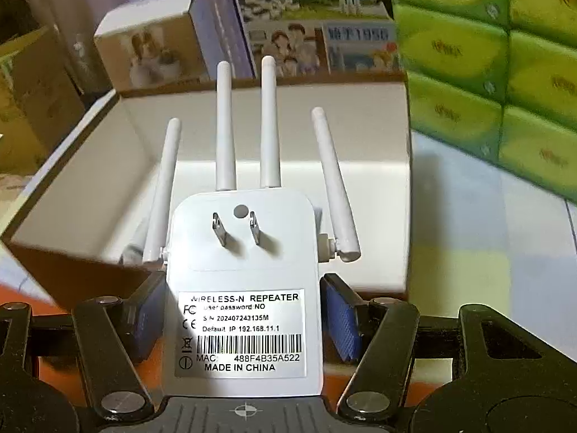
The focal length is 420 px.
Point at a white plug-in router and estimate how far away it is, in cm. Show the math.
Position in the image: (241, 257)
Opposite edges: (147, 229), (353, 224)
Apparent span = sqrt((353 - 147)^2 + (229 - 224)^2) = 206 px
True span ≈ 7.0 cm
Distance from the camera = focal length * true span / apparent span = 420 * 7.0 / 206 = 14.3 cm
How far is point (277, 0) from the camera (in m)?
0.490
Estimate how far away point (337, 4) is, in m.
0.460
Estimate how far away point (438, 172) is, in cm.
42.7
